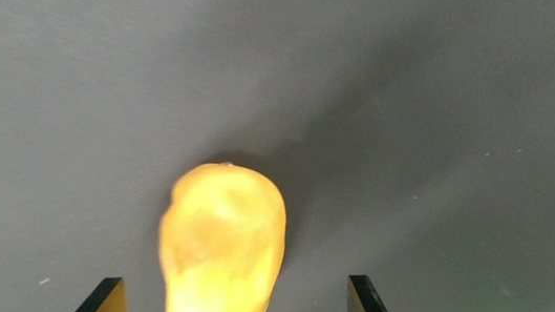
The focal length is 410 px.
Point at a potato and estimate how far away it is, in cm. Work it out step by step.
Pixel: (225, 255)
Endpoints: (159, 258), (283, 258)
Size in the image = 283 - 159 = 124 px
Actual size ~ 5.9 cm
Depth = focal length * actual size / size in the image = 410 * 5.9 / 124 = 19.5 cm
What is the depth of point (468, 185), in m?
0.233
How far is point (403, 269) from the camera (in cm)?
24.9
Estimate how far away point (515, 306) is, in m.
0.275
